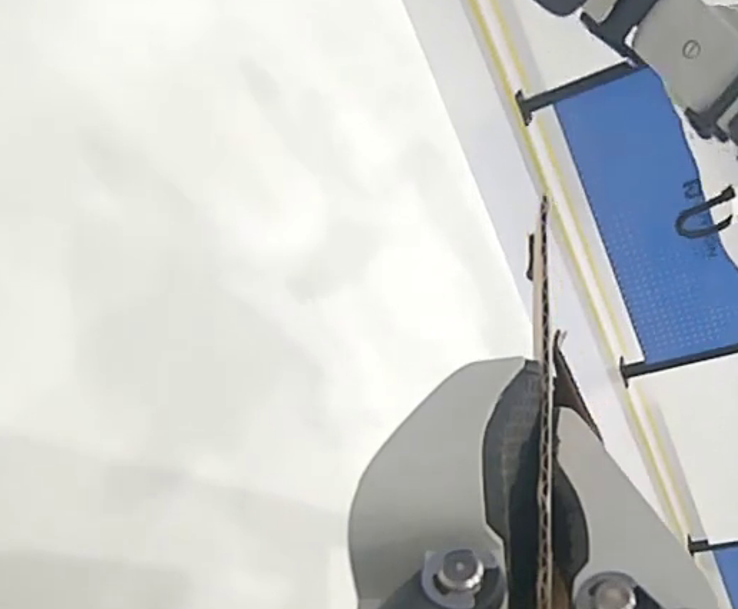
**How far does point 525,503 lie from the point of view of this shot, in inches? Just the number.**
4.4

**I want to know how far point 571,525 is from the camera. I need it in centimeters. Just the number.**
9.8

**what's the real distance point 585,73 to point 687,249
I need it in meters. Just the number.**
0.950

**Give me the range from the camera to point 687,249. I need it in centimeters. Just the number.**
320.1

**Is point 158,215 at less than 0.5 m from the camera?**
yes

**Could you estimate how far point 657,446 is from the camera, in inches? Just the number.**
148.3

